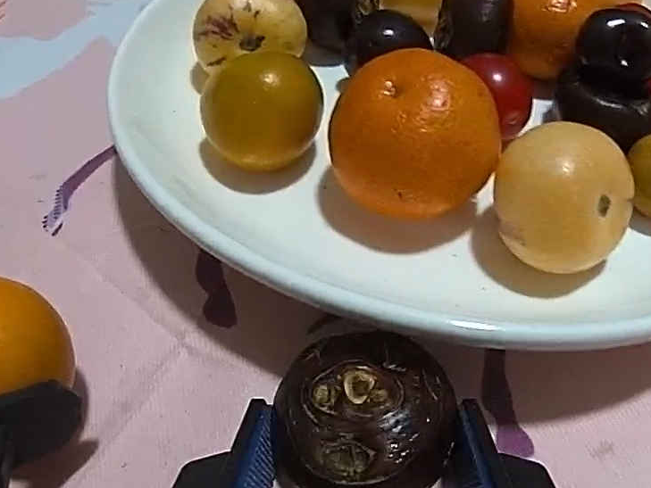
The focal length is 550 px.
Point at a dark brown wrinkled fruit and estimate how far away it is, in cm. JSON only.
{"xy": [363, 436], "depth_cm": 10.7}
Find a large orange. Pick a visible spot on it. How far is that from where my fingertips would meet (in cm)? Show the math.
Where the fingertips would meet: pixel (372, 428), depth: about 12.9 cm
Large orange: pixel (414, 130), depth: about 13.1 cm
Ahead = object depth - fingertip depth = 13.1 - 12.9 = 0.2 cm
Right of the fingertips: about 1.0 cm
Down from the fingertips: about -7.2 cm
Total distance = sqrt(ahead^2 + right^2 + down^2) = sqrt(0.2^2 + 1.0^2 + (-7.2)^2) = 7.3 cm
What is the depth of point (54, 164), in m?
0.187
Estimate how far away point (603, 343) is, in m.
0.106
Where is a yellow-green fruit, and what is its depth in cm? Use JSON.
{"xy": [261, 108], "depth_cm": 14.7}
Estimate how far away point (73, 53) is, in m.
0.235
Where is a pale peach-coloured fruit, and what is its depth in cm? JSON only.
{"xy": [564, 197], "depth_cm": 12.8}
